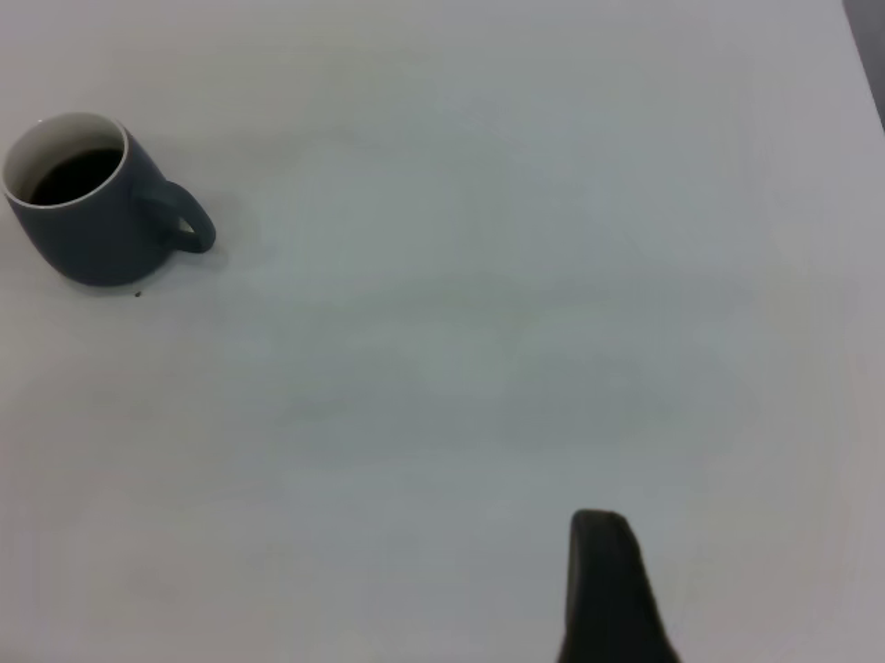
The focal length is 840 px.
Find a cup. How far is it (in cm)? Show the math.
Location: (91, 221)
Edge pixels: (46, 260), (150, 159)
Size in the image = √((150 - 46)² + (260 - 159)²) = 145 px
Actual size ≈ 9.1 cm
Depth = focal length · actual size / size in the image = 840 · 9.1 / 145 = 52.7 cm
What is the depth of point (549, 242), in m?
0.564
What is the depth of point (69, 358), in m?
0.536
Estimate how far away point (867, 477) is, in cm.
47.9
